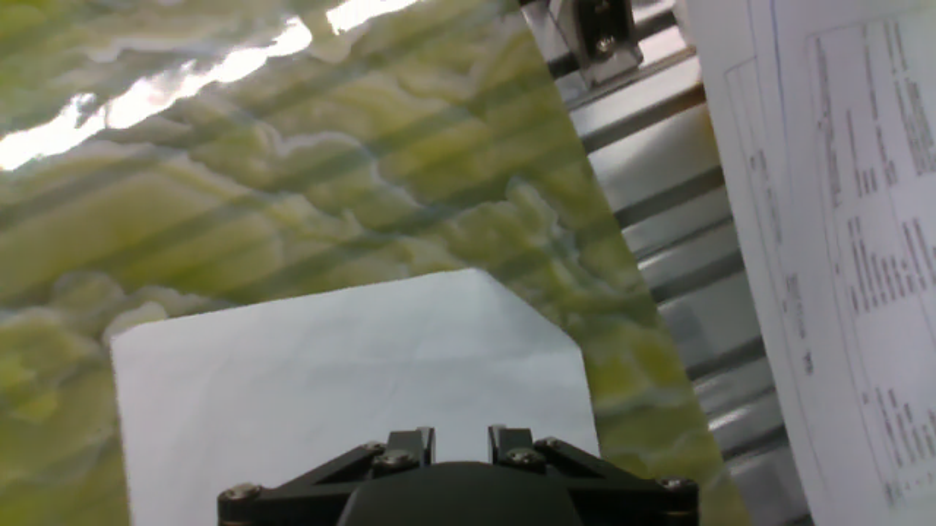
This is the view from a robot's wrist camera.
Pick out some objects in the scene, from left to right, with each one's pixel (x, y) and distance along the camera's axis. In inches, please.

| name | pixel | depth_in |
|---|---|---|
| white paper sheet | [268, 393] | 12.0 |
| metal bracket | [601, 35] | 12.1 |
| white paper sheet | [824, 111] | 11.3 |

